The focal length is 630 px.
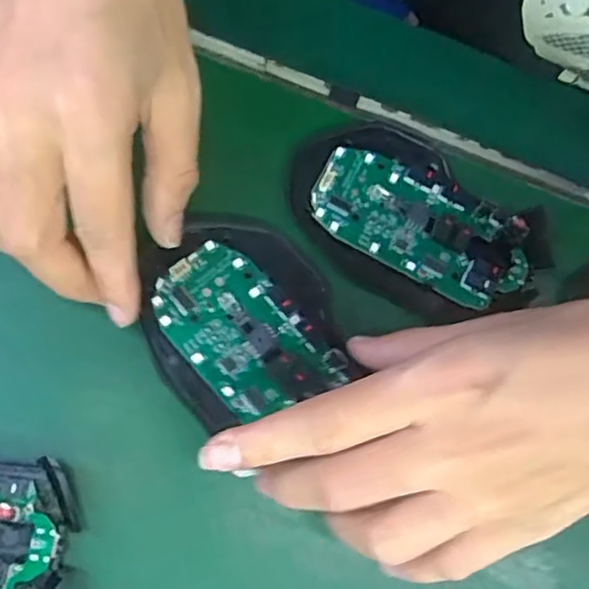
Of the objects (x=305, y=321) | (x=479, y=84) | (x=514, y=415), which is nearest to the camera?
(x=514, y=415)

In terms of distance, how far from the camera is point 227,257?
10.04 inches

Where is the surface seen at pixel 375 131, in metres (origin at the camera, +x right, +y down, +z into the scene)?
(0.037, -0.075, 0.289)

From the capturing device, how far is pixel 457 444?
0.19 metres

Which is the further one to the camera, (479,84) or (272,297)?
(479,84)

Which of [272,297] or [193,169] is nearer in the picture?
[193,169]

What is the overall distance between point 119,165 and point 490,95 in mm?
201

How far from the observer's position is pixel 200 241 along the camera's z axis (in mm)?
258

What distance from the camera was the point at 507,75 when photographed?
0.31 m

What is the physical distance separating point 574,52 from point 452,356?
0.490ft

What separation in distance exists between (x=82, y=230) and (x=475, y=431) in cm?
13.9

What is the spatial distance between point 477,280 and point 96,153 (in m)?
0.16

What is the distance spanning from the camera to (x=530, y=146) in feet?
1.05

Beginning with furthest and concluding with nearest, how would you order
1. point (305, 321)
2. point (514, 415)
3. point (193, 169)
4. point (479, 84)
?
point (479, 84), point (305, 321), point (193, 169), point (514, 415)

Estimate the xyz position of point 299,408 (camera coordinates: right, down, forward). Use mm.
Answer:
(2, 37, 206)

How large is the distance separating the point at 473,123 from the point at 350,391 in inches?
7.03

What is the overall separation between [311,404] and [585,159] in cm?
21.3

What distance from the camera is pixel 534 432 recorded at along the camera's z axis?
0.610ft

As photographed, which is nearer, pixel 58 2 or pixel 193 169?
pixel 58 2

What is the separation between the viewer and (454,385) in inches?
7.49

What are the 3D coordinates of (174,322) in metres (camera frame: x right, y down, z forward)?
(-0.047, 0.011, 0.245)

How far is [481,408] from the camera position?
188 millimetres

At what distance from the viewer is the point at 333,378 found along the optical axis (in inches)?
9.78
